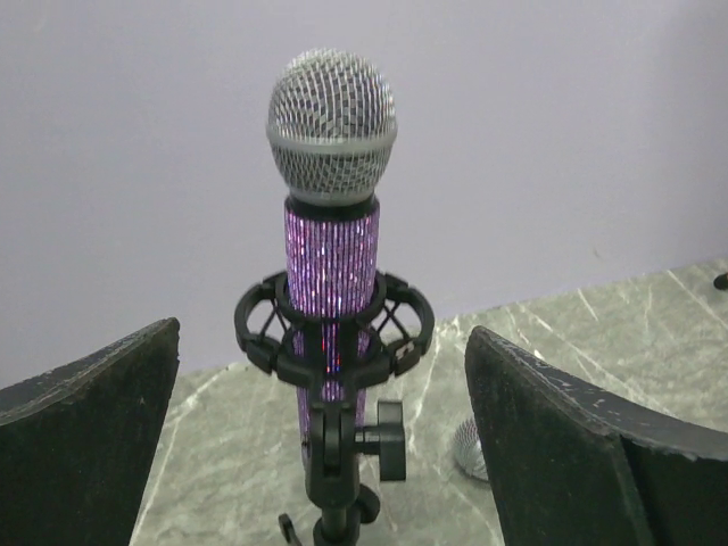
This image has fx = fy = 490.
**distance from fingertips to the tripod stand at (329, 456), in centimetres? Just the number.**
5.0

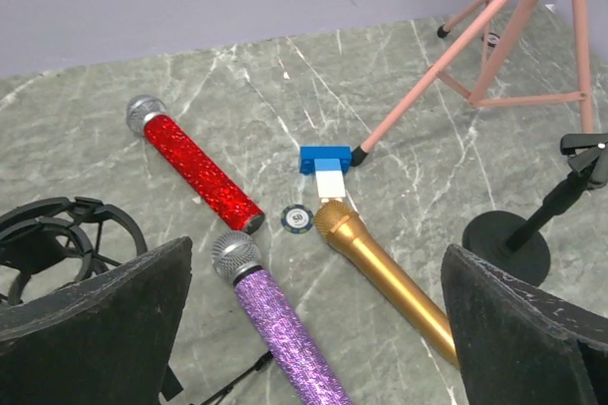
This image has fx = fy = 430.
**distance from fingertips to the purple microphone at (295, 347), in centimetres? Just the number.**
28.1

